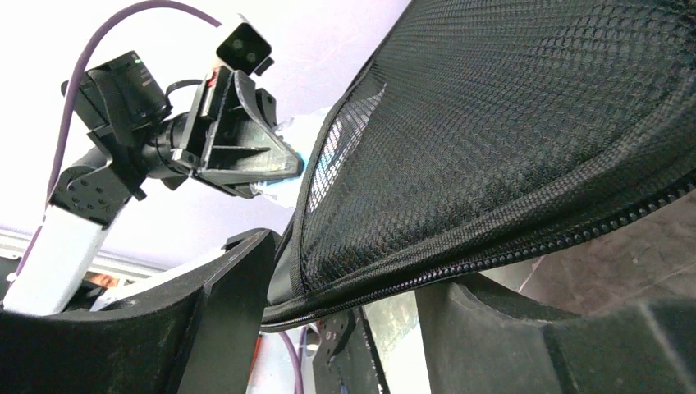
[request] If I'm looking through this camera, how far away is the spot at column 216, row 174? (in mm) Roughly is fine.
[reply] It's roughly 277 mm from the lens.
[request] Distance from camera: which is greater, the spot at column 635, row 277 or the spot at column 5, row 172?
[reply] The spot at column 5, row 172.
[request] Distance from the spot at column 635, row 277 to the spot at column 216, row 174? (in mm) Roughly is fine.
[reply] Best guess: 268 mm.
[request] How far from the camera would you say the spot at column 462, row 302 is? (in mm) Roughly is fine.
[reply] It's 79 mm away.
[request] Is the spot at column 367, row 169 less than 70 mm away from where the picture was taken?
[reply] No
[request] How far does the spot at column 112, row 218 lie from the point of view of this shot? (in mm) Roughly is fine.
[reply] It's roughly 360 mm from the lens.
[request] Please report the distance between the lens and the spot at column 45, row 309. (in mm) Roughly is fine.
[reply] 387 mm, roughly.
